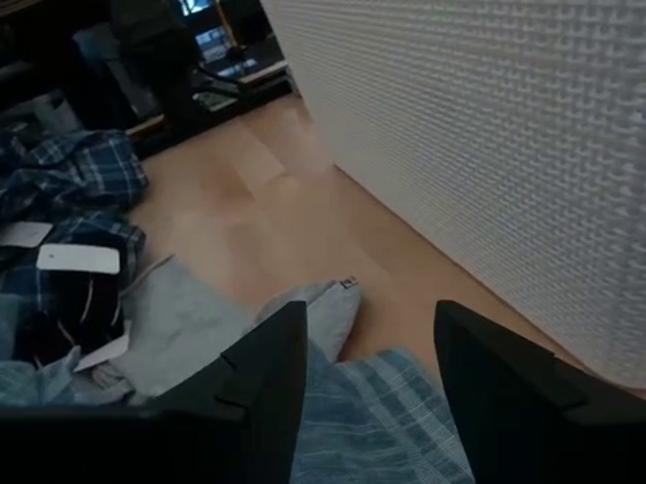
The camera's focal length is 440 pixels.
### In gripper-forward terms, how far away is the grey cloth at (205, 316) from the tips (cm)?
16.8 cm.

### What direction, left or right, puts the gripper in line with the grey cloth at (205, 316)?
Left.

